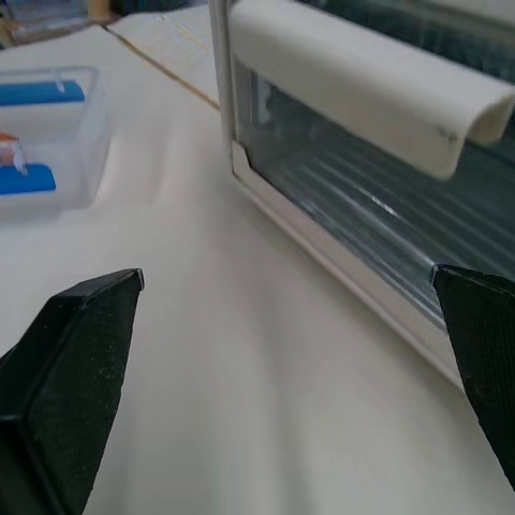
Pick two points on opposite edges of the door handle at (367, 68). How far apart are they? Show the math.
Actual size ~ 3.7 cm
Opposite edges: (345, 128), (380, 35)
Size in the image = sqrt((380 - 345)**2 + (128 - 35)**2) = 99 px
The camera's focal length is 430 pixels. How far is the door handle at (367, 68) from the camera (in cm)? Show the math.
Depth = focal length * actual size / size in the image = 430 * 3.7 / 99 = 16.1 cm
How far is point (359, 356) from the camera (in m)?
0.250
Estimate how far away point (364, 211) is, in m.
0.294
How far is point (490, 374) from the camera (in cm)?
7.7
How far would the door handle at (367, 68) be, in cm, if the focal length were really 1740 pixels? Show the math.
Depth = focal length * actual size / size in the image = 1740 * 3.7 / 99 = 65.0 cm
